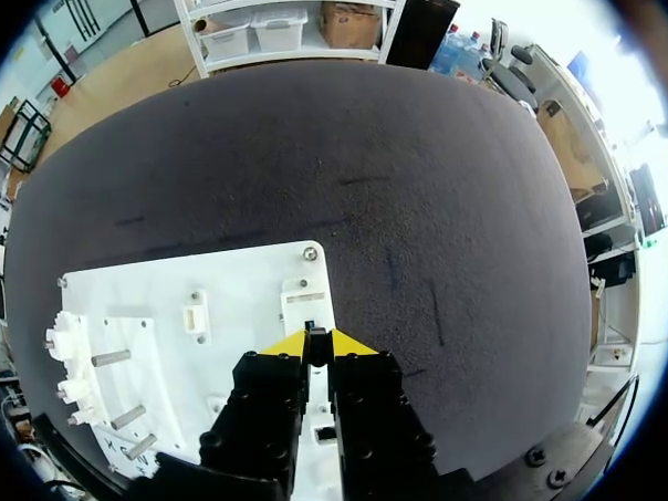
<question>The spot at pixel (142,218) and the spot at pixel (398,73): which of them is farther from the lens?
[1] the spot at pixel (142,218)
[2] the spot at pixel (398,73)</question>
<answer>[2]</answer>
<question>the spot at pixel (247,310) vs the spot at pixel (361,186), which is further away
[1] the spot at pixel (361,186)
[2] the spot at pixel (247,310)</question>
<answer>[1]</answer>
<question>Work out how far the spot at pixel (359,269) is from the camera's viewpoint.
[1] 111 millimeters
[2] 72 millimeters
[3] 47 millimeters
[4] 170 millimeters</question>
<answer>[4]</answer>
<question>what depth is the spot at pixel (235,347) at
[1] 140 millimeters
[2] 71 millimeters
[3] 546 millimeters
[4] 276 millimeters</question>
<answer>[1]</answer>
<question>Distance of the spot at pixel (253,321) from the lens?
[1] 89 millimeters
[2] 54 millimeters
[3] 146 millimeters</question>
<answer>[3]</answer>
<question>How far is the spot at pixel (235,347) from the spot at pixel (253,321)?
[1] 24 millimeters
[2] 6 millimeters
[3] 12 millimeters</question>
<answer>[1]</answer>
